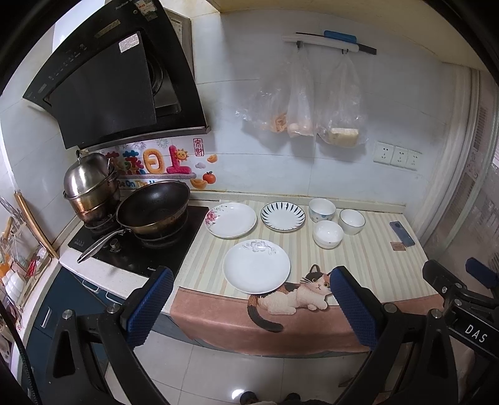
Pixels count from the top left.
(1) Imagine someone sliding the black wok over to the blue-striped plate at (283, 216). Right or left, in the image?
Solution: right
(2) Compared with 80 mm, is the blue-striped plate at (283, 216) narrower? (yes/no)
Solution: no
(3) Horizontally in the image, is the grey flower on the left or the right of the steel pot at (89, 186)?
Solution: right
